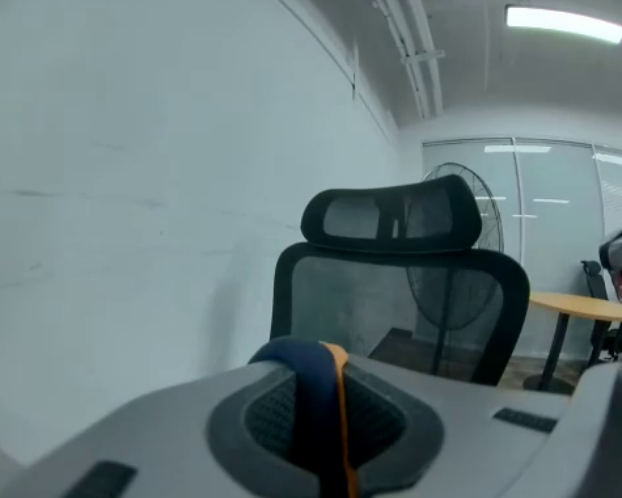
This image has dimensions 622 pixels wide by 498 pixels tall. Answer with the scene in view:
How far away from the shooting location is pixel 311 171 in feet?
2.668

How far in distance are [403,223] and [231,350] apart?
57.4 cm

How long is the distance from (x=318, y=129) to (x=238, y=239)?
64.7cm

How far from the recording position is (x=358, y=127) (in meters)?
1.178

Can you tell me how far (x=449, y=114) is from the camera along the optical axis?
177.6 centimetres

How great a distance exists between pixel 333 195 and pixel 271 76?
56.5 centimetres

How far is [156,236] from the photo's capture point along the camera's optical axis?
374 mm

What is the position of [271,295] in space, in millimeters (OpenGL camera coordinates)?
(-134, -157, -652)

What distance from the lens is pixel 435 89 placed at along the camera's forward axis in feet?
4.877

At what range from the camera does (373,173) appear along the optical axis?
139.2cm

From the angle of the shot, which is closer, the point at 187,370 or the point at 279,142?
the point at 187,370

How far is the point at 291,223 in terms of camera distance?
0.729 meters

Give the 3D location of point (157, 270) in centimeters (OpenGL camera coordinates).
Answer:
(-34.1, -4.5, -37.7)

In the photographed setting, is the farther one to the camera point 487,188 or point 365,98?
point 487,188

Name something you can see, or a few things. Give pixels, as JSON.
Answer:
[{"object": "navy strap", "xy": [318, 408]}]

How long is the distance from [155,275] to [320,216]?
395 mm

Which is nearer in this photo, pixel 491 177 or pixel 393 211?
pixel 393 211

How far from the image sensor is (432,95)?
1578 mm
